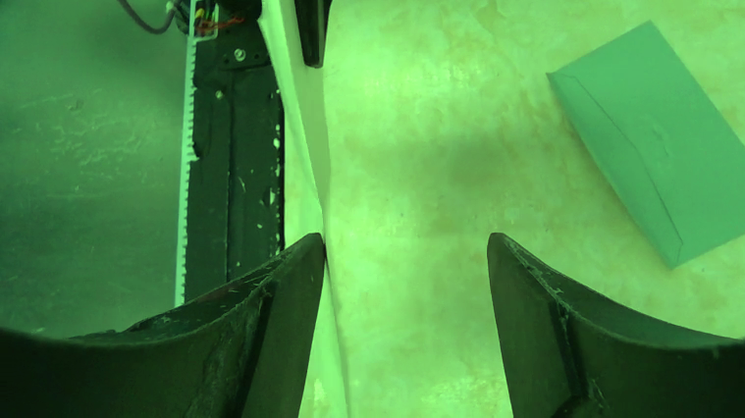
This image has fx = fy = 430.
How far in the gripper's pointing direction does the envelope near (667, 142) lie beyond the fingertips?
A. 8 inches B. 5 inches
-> A
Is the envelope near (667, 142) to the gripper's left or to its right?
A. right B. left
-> A
